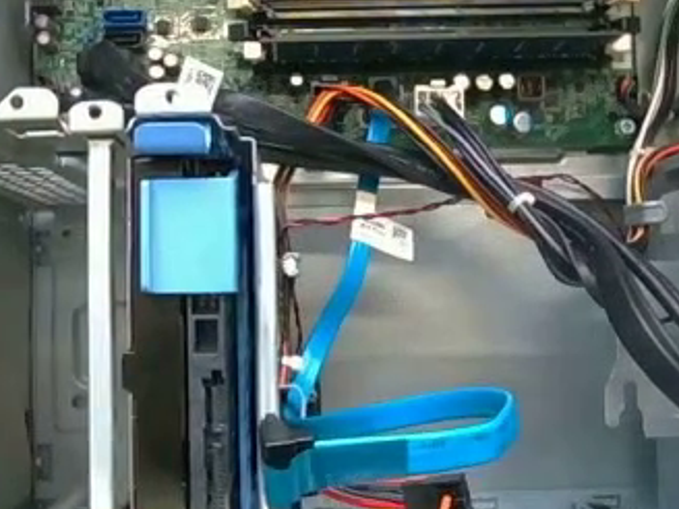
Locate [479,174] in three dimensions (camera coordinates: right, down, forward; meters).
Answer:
(0.047, -0.027, 0.279)

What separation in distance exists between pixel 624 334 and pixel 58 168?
0.555 feet

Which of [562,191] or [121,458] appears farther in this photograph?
[562,191]

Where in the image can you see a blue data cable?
(402, 425)

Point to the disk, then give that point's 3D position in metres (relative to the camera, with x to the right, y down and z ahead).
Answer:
(189, 431), at (-0.035, 0.041, 0.188)

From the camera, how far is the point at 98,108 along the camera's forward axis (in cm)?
18.6

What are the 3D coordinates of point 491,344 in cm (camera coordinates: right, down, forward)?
(6.3, 3.8, 34.7)

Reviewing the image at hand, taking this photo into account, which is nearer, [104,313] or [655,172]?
[104,313]

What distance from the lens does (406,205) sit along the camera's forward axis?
1.016 feet

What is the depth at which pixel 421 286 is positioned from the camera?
0.347 m

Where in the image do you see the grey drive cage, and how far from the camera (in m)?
(21, 369), 0.313 m

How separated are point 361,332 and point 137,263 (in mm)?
168

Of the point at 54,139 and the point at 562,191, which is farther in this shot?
the point at 562,191

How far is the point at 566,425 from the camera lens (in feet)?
1.136

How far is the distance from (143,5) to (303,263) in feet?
0.407

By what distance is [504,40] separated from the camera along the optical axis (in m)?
0.309

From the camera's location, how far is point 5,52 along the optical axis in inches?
11.23

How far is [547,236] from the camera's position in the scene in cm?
27.3

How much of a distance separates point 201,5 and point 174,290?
0.183m

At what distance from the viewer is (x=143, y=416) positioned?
18.7cm
